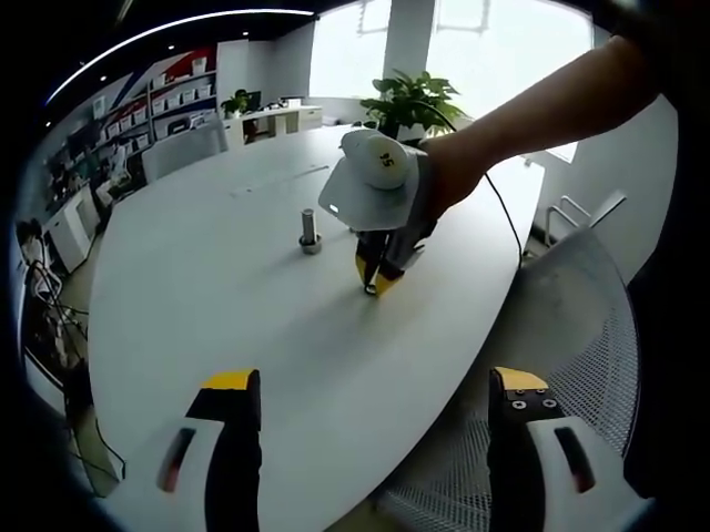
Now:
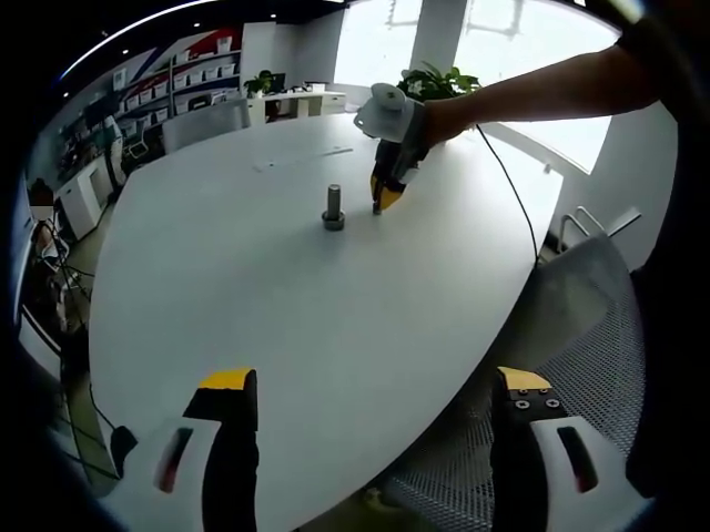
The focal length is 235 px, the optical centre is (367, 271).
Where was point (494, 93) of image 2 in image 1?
moved
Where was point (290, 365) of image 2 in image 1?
[280, 390]
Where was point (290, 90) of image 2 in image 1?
[266, 107]
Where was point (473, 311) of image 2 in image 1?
[457, 321]
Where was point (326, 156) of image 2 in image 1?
[304, 176]
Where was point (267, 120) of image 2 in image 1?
[246, 140]
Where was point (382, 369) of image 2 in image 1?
[369, 387]
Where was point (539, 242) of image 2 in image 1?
[523, 239]
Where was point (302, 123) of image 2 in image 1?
[280, 142]
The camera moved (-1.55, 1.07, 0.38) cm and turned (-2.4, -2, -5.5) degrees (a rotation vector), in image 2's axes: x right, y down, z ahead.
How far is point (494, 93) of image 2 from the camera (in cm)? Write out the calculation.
Match in image 1: it moved, so can't triangulate
Depth by eye ≈ 21.4 cm
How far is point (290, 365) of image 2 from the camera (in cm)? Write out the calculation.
Match in image 1: (280, 390)
Lens distortion: too large to triangulate
Depth by eye ≈ 19.9 cm
